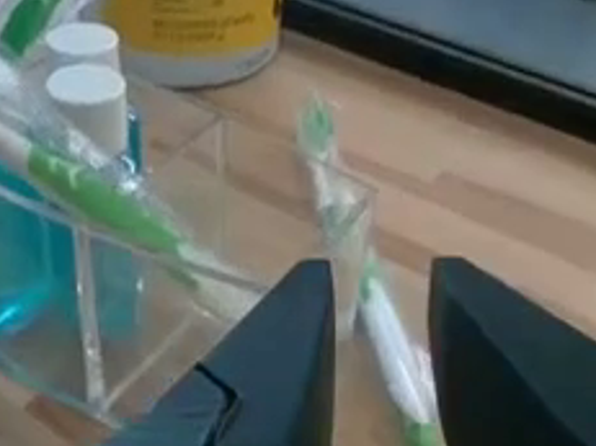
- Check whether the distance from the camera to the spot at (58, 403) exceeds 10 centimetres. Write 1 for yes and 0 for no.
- 1
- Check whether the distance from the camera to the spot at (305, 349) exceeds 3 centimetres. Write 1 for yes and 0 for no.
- 1
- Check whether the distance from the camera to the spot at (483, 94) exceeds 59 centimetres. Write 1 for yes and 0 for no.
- 0
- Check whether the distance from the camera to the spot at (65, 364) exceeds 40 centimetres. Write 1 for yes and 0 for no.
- 0
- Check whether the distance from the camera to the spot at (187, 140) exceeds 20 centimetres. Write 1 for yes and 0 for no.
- 1
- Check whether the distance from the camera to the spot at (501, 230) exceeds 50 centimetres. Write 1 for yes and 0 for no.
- 0
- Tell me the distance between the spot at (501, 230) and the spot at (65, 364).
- 18.0 centimetres.
